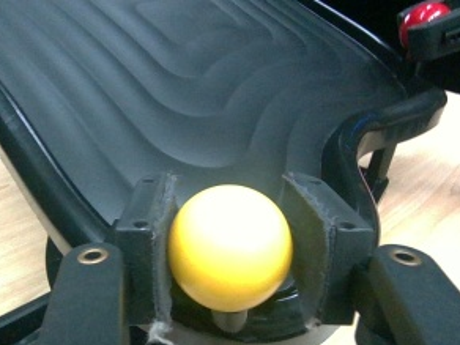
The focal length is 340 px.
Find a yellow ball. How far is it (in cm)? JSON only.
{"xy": [230, 238], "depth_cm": 7.8}
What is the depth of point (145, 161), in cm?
14.7
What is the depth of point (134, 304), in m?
0.076
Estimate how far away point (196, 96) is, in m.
0.186
